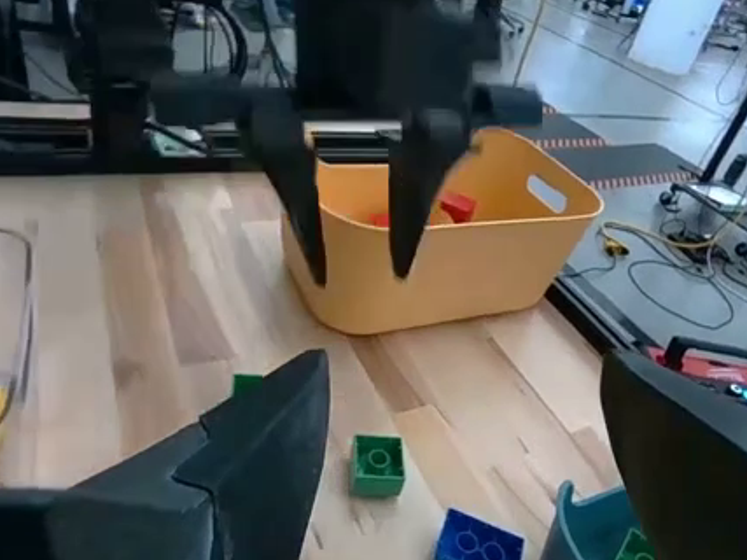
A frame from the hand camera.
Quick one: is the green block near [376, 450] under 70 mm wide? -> yes
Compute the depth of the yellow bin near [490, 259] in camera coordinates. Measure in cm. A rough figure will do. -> The yellow bin near [490, 259] sits about 45 cm away.
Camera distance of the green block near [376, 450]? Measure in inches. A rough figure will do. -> That's 14 in.
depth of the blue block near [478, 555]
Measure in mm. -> The blue block near [478, 555] sits about 317 mm away.
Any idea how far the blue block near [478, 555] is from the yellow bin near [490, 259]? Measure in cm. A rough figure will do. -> It's about 22 cm.
